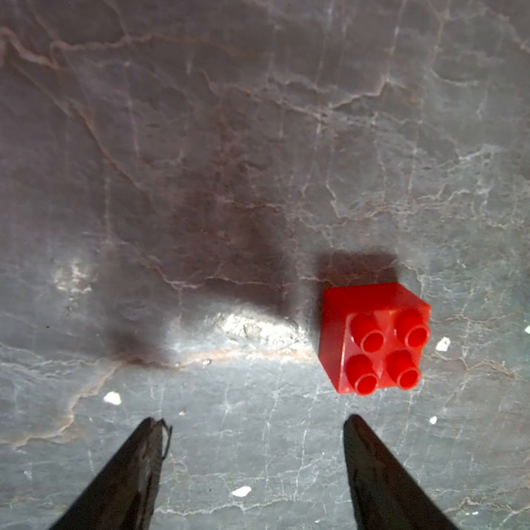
fingers to the red brick at x=372, y=339 how far
Use centimeters. Tell me briefly.

Something like 4.9 cm.

